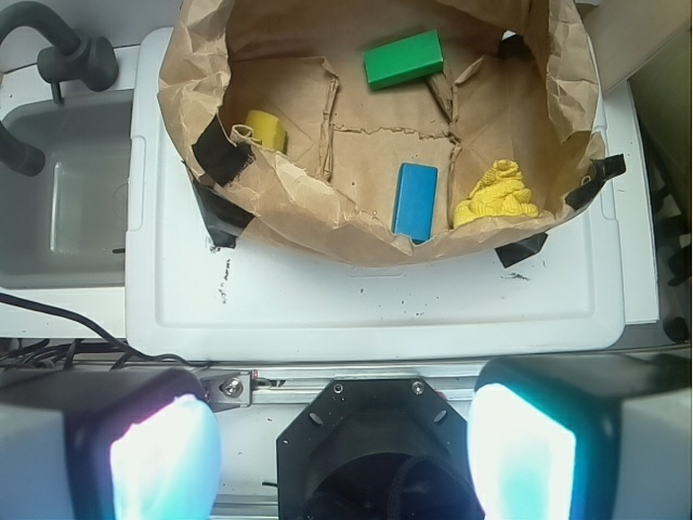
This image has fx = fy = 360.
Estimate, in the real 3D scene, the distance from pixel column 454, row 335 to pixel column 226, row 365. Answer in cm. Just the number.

18.6

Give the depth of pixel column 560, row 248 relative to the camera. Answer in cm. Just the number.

29.5

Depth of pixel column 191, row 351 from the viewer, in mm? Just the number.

288

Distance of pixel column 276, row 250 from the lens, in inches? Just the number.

11.7

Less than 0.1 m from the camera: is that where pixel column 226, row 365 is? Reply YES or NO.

NO

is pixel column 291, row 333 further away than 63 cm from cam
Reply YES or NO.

NO

